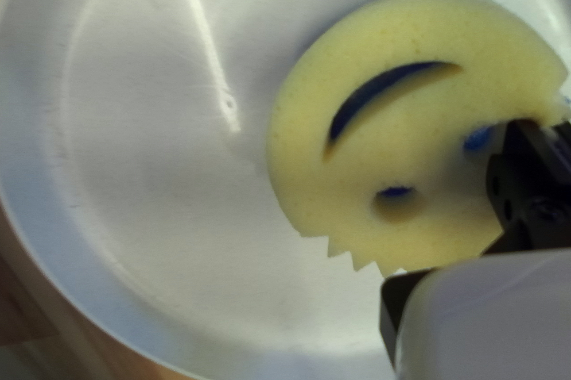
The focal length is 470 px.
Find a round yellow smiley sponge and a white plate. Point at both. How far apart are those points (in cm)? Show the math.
Round yellow smiley sponge: at (378, 188), depth ≈ 16.0 cm
White plate: at (168, 2), depth ≈ 16.3 cm
Offset in the image plane ≈ 9.7 cm
Depth offset = 16.3 − 16.0 = 0.3 cm
Total distance = √(offset in the image plane² + depth offset²) = √(9.7² + 0.3²) = 9.7 cm
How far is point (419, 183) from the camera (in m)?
0.159
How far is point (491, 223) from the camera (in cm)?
16.5
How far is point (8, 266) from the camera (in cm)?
21.6
